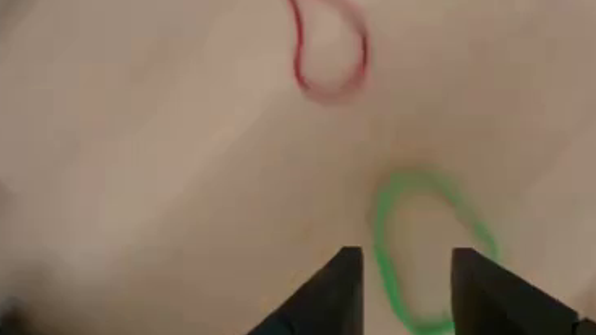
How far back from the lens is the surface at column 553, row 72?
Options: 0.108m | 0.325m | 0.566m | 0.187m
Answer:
0.187m
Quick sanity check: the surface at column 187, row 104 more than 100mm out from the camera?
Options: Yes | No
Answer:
Yes
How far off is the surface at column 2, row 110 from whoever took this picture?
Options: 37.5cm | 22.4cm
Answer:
22.4cm
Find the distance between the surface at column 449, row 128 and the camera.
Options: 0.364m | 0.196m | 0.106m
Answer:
0.196m
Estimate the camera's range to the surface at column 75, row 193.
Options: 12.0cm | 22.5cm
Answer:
22.5cm
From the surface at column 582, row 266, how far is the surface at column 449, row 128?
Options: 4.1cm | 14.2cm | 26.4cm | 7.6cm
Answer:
7.6cm
